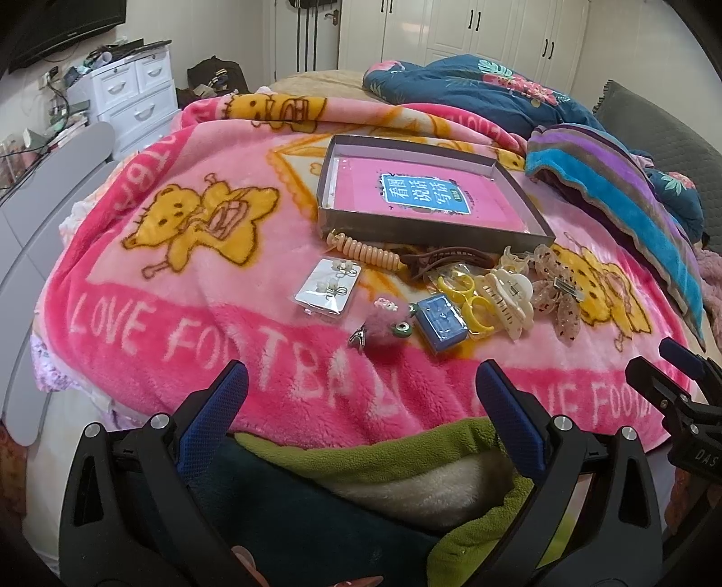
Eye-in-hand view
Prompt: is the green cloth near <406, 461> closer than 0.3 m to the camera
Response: yes

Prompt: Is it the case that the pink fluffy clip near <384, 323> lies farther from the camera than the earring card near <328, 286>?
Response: no

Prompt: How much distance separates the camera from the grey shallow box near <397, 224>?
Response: 0.284 m

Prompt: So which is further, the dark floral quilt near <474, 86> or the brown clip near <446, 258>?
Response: the dark floral quilt

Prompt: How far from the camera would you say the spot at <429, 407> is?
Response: 0.194 m

